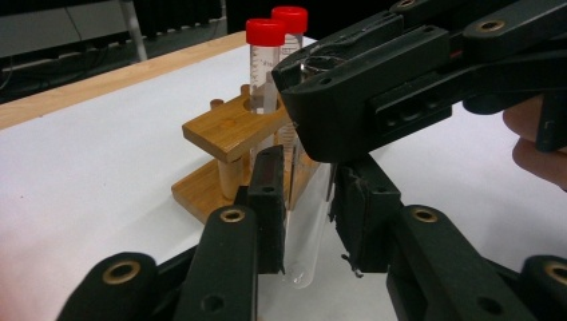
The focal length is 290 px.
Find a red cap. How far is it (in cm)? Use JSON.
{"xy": [265, 30], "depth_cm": 14.7}
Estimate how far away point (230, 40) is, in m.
0.54
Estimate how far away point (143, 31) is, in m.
2.01
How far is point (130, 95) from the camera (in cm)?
34.0
